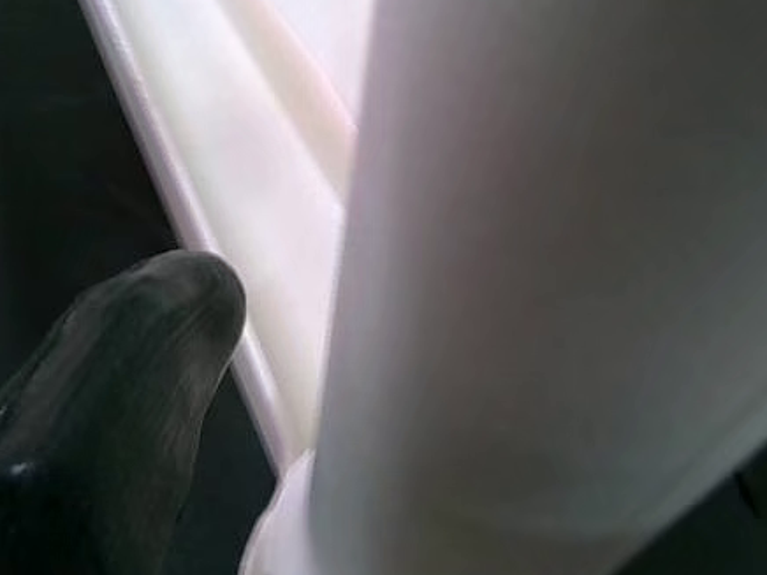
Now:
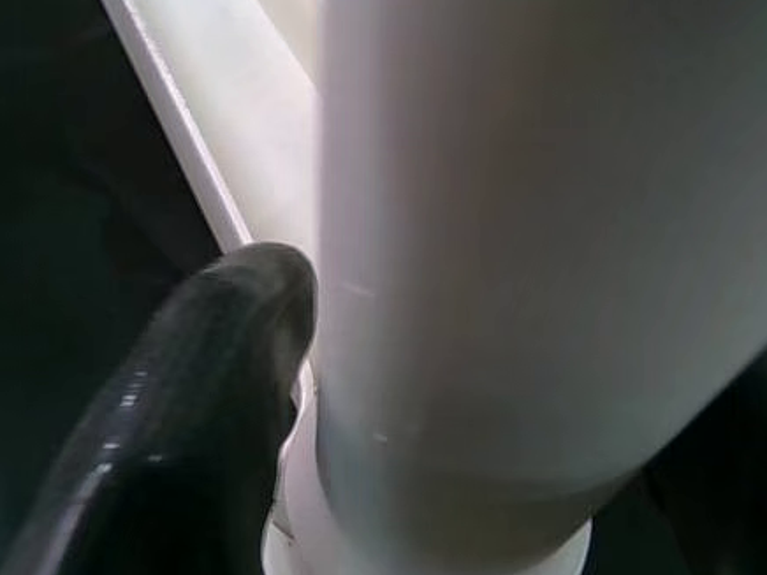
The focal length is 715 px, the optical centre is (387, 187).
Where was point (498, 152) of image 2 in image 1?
[542, 258]
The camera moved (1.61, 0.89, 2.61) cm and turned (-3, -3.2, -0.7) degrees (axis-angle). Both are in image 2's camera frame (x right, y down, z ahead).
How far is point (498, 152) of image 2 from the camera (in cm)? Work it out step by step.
In image 1: (542, 258)
Lens distortion: small
Corrected for the turn = (542, 258) rotated by (3, 3.2, 0.7) degrees = (583, 223)
Shift in x = 583 - 498 = 85 px
Pixels from centre = 583 - 387 = 196 px
Depth = (focal length * move right - pixels from centre * move ahead) / shift = (715 * 1.61 - 196 * 2.61) / 85 = (1151.15 - 511.56) / 85 = 639.59 / 85 = 7.5 cm
